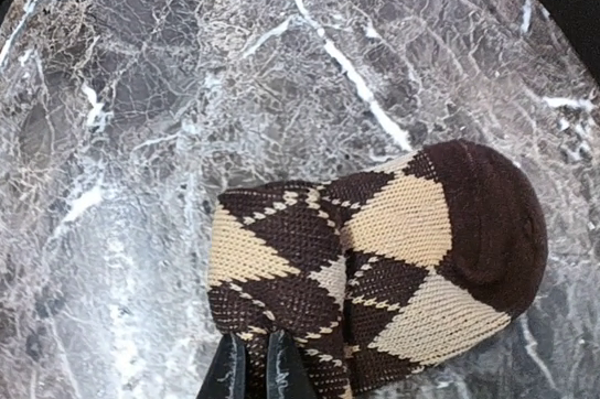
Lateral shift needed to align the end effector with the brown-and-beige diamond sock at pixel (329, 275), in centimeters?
Approximately 2.0 centimeters to the right.
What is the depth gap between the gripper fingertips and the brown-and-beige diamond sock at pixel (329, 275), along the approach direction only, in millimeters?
13 millimeters.
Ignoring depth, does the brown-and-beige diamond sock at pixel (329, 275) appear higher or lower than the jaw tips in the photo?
The brown-and-beige diamond sock at pixel (329, 275) is higher in the photo.
